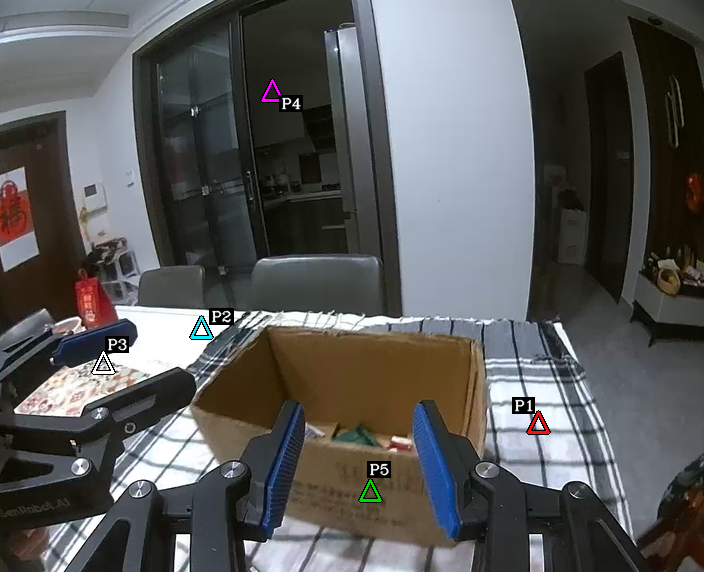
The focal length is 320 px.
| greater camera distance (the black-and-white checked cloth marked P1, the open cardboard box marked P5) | The black-and-white checked cloth |
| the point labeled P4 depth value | 3.309 m |
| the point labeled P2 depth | 0.740 m |
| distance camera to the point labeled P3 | 0.627 m |
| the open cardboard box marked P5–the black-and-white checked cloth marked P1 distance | 0.276 m |
